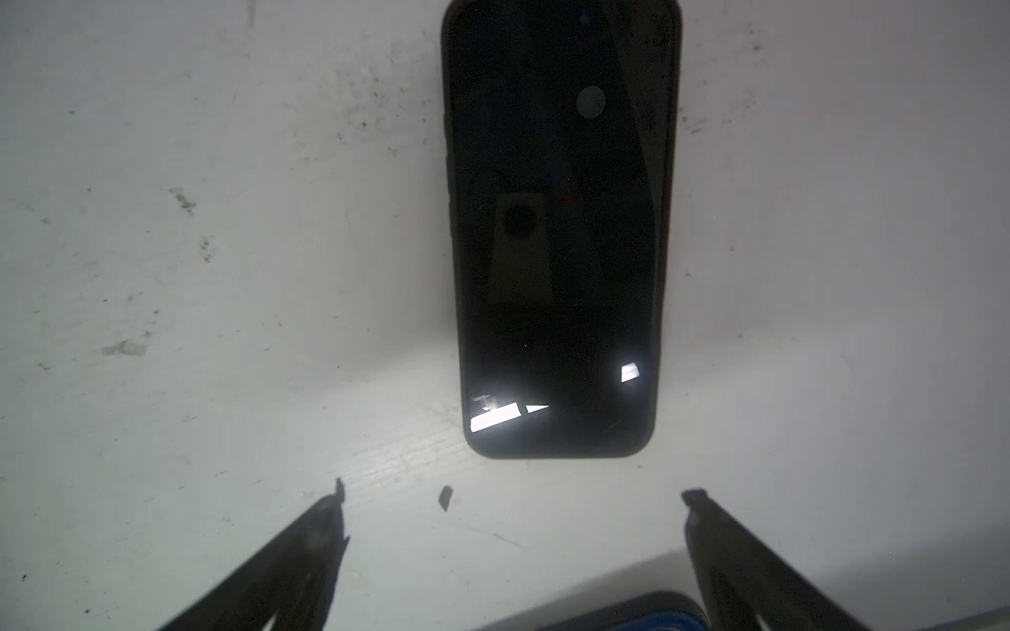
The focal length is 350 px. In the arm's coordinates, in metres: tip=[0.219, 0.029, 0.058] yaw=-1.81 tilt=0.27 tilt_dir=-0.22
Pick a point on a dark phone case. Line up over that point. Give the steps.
Dark phone case: at (660, 281)
Where the gripper would land: (511, 418)
Offset right in the image ≈ 0.056 m
Offset up in the image ≈ 0.053 m
Image right, in the arm's axes = (cos(yaw), sin(yaw)) = (cos(-1.81), sin(-1.81)) = (-0.237, -0.972)
Image up, in the arm's axes = (-sin(yaw), cos(yaw)) = (0.972, -0.237)
Move = offset right * image right + offset up * image up = 0.056 * (-0.237, -0.972) + 0.053 * (0.972, -0.237) = (0.038, -0.067) m
Target = tip + move = (0.219, 0.029) + (0.038, -0.067) = (0.257, -0.038) m
Distance to move = sqrt(0.038^2 + (-0.067)^2) = 0.077 m
Lined up before the move (within 0.02 m)? 0.077 >= 0.02, so no
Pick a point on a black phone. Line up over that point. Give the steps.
Black phone: at (559, 73)
Where the gripper would land: (511, 418)
Offset right in the image ≈ 0.015 m
Offset up in the image ≈ 0.118 m
Image right, in the arm's axes = (cos(yaw), sin(yaw)) = (cos(-1.81), sin(-1.81)) = (-0.237, -0.972)
Image up, in the arm's axes = (-sin(yaw), cos(yaw)) = (0.972, -0.237)
Move = offset right * image right + offset up * image up = 0.015 * (-0.237, -0.972) + 0.118 * (0.972, -0.237) = (0.111, -0.043) m
Target = tip + move = (0.219, 0.029) + (0.111, -0.043) = (0.330, -0.014) m
Distance to move = sqrt(0.111^2 + (-0.043)^2) = 0.119 m
Lined up before the move (within 0.02 m)? 0.119 >= 0.02, so no
